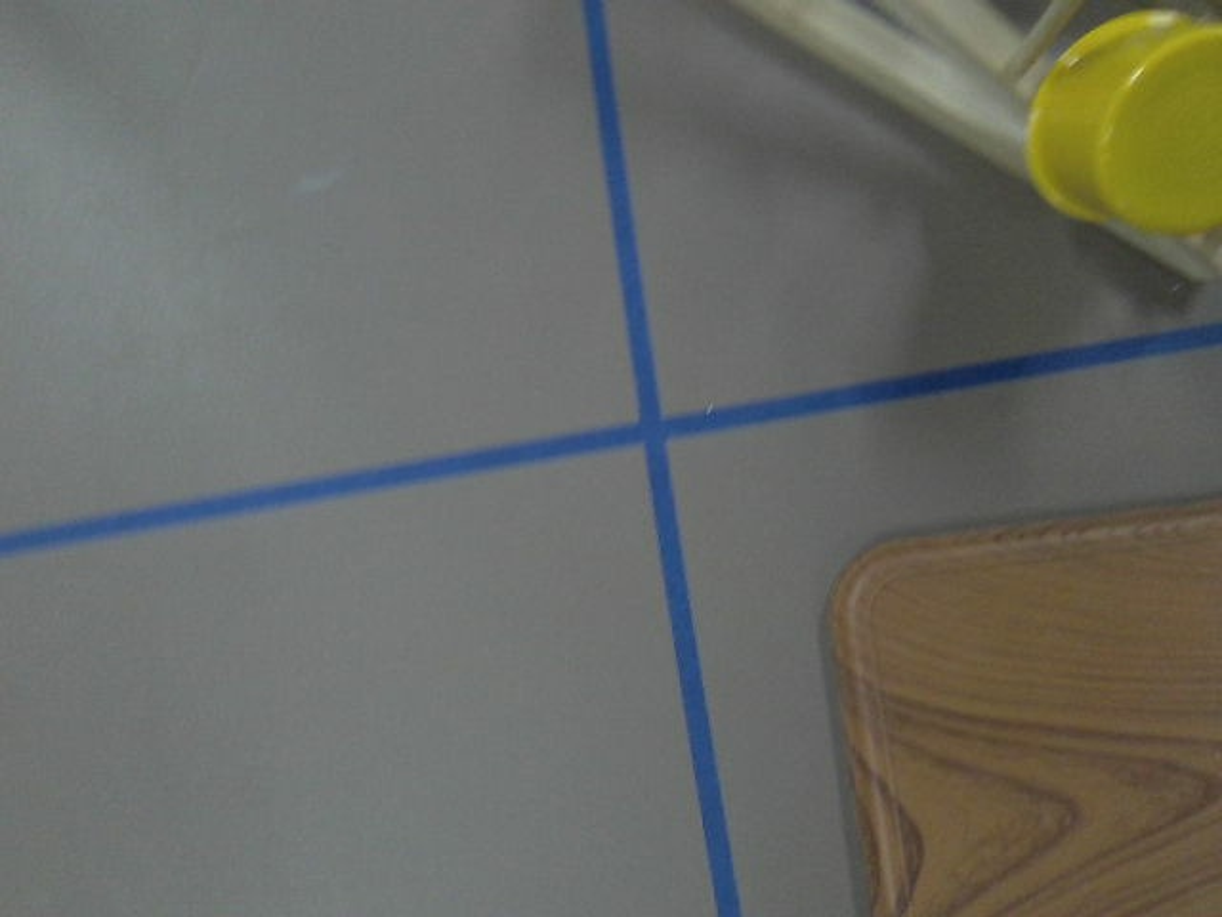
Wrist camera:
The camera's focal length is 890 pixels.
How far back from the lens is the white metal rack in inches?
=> 14.6 inches.
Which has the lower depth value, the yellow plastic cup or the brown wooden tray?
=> The yellow plastic cup.
